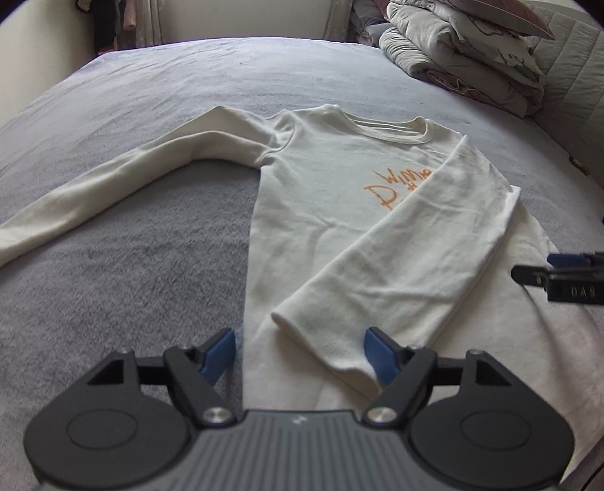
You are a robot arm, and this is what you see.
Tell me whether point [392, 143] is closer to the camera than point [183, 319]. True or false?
False

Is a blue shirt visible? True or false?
False

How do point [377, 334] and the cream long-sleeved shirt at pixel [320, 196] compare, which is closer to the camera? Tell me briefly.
point [377, 334]

